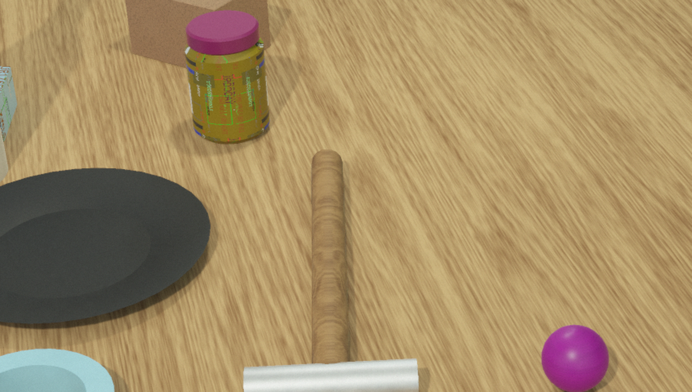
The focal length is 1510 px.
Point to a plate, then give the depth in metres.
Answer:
(93,242), 1.141 metres

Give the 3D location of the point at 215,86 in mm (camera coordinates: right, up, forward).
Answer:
(-107, 89, 1239)

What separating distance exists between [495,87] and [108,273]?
41.5cm

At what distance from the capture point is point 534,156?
1.230 m

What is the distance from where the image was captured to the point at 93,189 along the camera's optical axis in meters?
1.197

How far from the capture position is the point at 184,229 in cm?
113.5

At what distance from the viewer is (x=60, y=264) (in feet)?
3.665

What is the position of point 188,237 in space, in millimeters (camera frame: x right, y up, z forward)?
(-117, -31, 1125)

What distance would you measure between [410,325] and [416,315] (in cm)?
1.2

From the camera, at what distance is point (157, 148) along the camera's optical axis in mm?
1272

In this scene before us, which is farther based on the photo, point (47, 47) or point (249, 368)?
point (47, 47)

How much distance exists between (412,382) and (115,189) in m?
0.354

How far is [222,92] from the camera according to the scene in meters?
1.241

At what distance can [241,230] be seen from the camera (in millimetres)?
1153

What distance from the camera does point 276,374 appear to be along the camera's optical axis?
954mm

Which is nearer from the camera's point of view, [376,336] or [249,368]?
[249,368]

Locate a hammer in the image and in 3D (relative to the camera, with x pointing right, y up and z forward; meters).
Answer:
(331, 309), at (-0.010, -0.076, 1.014)

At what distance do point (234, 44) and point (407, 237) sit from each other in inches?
8.84

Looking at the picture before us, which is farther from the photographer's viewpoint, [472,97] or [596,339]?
[472,97]
